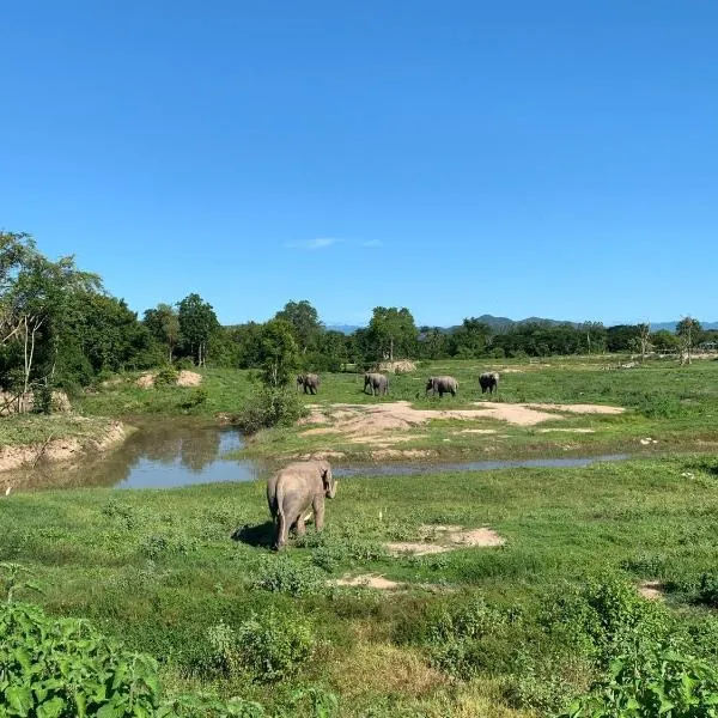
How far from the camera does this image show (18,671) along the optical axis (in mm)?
5316

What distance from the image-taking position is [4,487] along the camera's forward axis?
26688 millimetres

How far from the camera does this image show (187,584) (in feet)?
38.5

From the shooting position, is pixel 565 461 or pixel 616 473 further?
pixel 565 461

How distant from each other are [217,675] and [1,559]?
7.33m

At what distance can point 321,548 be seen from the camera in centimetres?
1395

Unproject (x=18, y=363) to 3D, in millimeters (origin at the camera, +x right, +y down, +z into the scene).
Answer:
(-20958, 258, 42094)

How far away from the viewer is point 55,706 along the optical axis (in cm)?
468

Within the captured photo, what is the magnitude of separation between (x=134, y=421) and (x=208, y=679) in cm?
3775

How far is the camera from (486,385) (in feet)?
155

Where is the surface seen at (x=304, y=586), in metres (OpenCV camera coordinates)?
(-0.91, 3.81, 11.41)

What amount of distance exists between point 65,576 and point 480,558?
26.0ft

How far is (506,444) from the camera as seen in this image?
31062 mm

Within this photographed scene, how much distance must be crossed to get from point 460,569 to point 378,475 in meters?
13.1

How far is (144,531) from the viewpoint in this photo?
658 inches

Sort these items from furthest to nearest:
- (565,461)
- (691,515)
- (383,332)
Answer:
(383,332) > (565,461) > (691,515)

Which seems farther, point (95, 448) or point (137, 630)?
point (95, 448)

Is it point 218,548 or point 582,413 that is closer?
point 218,548

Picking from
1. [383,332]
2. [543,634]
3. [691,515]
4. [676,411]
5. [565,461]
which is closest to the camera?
[543,634]

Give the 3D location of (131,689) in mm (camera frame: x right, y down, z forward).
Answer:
(-1612, 2340, 4836)

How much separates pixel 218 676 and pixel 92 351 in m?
55.2

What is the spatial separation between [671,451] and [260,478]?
18.2 meters

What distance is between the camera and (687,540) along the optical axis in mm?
15000
